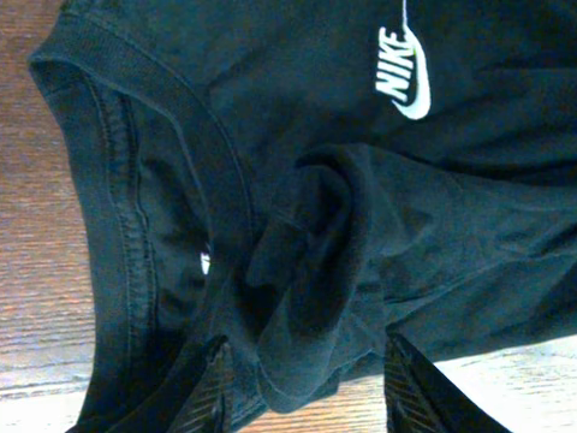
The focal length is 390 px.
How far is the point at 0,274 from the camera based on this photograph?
158mm

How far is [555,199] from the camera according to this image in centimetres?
16.5

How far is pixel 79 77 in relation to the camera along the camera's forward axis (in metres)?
0.151

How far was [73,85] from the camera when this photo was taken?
5.97 inches

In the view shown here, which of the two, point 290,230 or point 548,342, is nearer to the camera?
point 290,230

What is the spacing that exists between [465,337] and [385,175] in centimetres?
8.3

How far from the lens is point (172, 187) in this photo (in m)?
0.158

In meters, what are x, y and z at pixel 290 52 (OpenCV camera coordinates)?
(0.001, -0.066, 0.157)

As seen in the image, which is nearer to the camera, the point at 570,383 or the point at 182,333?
the point at 182,333

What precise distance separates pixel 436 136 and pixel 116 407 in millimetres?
172

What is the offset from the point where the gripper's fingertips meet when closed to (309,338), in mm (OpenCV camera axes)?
(3, 9, 42)

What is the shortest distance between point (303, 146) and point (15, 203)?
115 millimetres

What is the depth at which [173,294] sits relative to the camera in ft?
0.523

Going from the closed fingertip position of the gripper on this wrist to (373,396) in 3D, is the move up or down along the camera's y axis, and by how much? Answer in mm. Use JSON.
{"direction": "down", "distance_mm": 47}

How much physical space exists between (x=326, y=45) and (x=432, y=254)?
98 mm

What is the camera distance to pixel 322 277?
145 millimetres

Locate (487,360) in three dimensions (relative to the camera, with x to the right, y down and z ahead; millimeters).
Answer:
(93, 67, 175)

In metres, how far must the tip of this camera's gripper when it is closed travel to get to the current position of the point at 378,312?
0.076

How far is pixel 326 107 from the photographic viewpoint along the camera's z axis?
161 mm

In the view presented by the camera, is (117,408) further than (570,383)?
No

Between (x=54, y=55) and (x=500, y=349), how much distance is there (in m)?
0.220

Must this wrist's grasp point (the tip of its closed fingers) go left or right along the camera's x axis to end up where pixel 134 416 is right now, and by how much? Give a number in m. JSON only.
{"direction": "left", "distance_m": 0.028}

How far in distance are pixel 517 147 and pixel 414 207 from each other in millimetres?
56

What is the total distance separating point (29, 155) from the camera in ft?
0.510

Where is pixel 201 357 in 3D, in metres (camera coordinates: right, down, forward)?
(-0.018, 0.029, 0.080)
